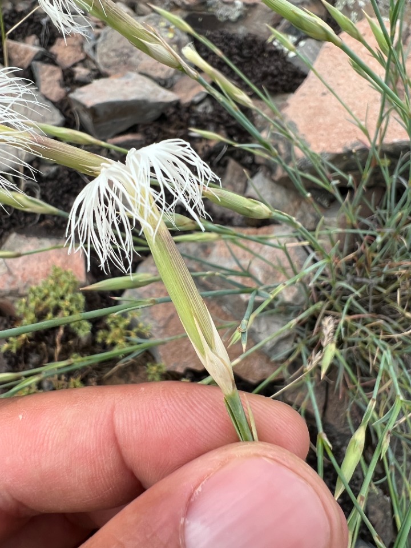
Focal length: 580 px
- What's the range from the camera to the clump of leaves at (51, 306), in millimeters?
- 248 millimetres.
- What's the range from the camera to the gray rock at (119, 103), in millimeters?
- 279 millimetres.
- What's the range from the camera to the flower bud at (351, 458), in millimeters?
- 163 millimetres.
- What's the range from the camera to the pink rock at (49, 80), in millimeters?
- 296 millimetres.
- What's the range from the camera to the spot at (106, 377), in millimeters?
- 263 millimetres.
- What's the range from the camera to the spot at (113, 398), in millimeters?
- 197 millimetres.
